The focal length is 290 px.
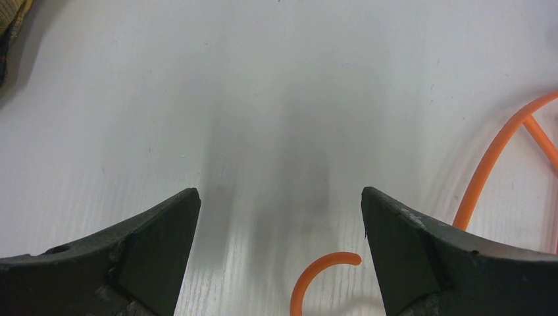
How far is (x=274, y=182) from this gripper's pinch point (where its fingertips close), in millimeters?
43

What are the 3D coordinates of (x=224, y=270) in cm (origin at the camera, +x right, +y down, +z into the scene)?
(-3.8, 7.2, 18.2)

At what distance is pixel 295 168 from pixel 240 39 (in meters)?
0.102

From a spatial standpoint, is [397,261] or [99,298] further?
[397,261]

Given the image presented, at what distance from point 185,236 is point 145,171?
8.3 cm

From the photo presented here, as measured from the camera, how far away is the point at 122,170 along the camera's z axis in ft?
0.613

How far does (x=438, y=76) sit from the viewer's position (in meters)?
0.209

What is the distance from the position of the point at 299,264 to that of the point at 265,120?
0.099m

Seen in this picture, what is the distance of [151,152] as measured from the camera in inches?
7.47

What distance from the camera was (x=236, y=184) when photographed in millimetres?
190

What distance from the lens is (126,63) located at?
19.7cm

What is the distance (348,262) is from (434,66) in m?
0.155

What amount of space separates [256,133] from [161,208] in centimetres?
9.7

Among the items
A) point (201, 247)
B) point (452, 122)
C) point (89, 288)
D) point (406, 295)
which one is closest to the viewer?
point (89, 288)

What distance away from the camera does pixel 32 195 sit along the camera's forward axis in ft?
0.595

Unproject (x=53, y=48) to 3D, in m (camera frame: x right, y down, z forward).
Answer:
(-0.160, -0.077, 0.196)

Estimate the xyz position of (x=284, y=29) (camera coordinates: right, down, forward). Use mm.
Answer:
(1, -95, 208)

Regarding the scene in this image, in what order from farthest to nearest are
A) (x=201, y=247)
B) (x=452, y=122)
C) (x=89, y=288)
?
1. (x=452, y=122)
2. (x=201, y=247)
3. (x=89, y=288)

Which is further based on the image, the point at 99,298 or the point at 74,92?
the point at 74,92

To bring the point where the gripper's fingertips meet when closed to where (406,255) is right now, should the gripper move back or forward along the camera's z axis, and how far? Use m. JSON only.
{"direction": "back", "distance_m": 0.053}

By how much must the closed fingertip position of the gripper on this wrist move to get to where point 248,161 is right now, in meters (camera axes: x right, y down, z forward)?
(-0.022, -0.017, 0.043)

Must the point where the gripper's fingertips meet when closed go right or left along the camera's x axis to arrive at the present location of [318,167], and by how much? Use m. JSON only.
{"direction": "right", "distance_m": 0.026}

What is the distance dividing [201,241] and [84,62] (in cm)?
14.8

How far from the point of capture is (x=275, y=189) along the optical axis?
191mm

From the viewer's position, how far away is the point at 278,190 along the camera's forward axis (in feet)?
0.627

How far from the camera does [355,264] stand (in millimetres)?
187

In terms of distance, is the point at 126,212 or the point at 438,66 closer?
the point at 126,212
